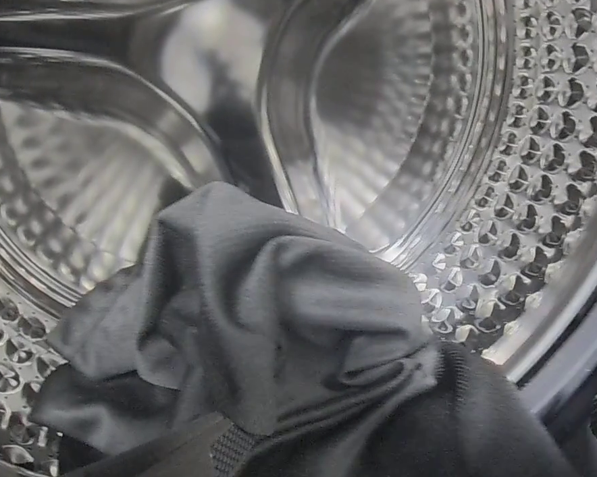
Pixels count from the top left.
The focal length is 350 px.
Measured in 3D, the distance from the spot at column 436, row 291 to the spot at column 511, row 82 is 0.202 metres.
Measured in 3D, the distance from the spot at column 489, row 216 to the spot at column 111, row 220 is 0.317 metres.
Measured in 3D, the distance from the spot at column 472, row 186 to the spot at column 338, row 92 is 0.151 metres.
The camera is separated from the spot at column 436, row 291 by 0.290 metres.
The spot at column 111, row 220 has a depth from the camera of 0.287 metres.
